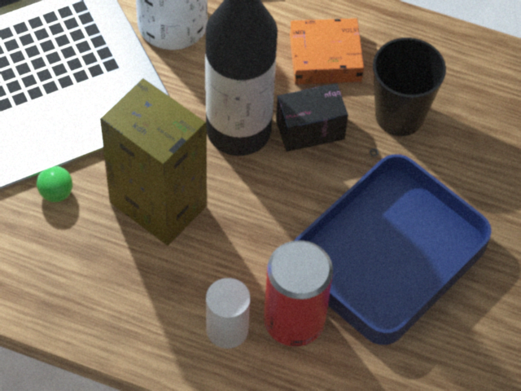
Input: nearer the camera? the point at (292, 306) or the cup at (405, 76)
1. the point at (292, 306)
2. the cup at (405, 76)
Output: 1.
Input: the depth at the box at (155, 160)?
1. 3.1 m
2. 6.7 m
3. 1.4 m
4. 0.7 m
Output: 3.
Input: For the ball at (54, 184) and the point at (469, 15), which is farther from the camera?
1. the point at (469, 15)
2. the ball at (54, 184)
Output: 1.
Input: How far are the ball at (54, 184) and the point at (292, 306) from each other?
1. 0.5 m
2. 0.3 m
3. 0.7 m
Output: 2.
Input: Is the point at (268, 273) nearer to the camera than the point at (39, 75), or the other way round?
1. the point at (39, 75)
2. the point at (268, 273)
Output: 2.
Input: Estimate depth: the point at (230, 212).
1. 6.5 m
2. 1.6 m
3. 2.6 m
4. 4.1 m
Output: 2.
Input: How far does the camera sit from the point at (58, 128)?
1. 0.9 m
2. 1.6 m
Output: 2.
